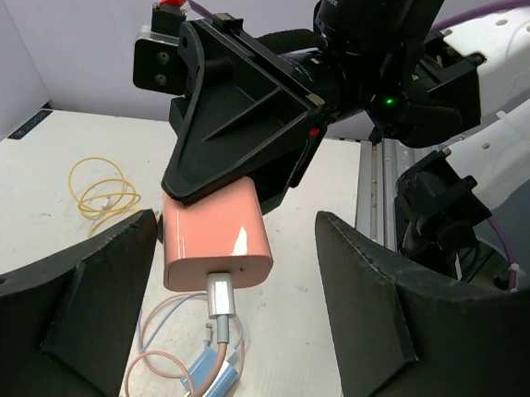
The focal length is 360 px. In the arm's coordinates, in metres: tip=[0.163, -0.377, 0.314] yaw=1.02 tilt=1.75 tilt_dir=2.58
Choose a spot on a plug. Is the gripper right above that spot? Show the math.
Plug: pixel (201, 366)
Spot straight below the gripper: (234, 219)
Gap right in the picture ≈ -0.057 m
Gap up in the picture ≈ 0.053 m (measured in the arm's xy plane; from this camera angle, the point appears below the landing spot)
Picture right, in the arm's axes = (cos(yaw), sin(yaw)) = (cos(1.02), sin(1.02)) = (0.523, 0.852)
Picture up, in the arm's axes = (-sin(yaw), cos(yaw)) = (-0.852, 0.523)
Move = gap right · picture right + gap up · picture up = -0.057 · (0.523, 0.852) + 0.053 · (-0.852, 0.523) = (-0.075, -0.021) m
Target = tip + move = (0.163, -0.377) + (-0.075, -0.021) = (0.088, -0.398) m
Distance to move = √((-0.075)² + (-0.021)²) = 0.078 m
Lined up (within 0.02 m)? 0.078 ≥ 0.02, so no
